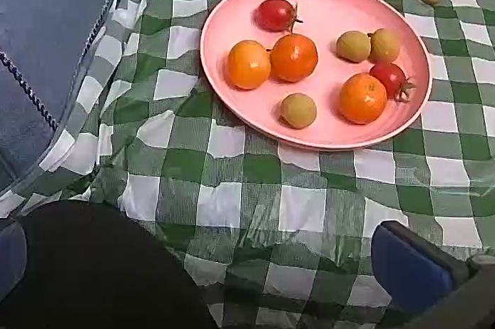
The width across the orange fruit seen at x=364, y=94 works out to 0.037 metres.
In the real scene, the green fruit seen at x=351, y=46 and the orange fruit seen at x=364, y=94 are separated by 0.065 metres, point to point.
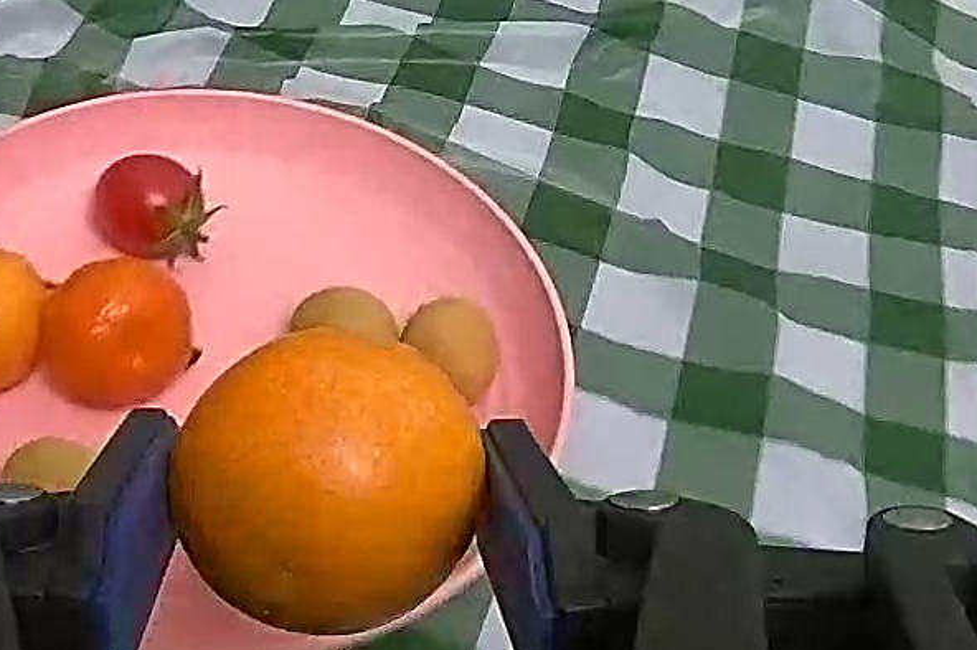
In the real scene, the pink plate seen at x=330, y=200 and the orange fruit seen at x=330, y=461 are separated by 0.273 metres, point to point.
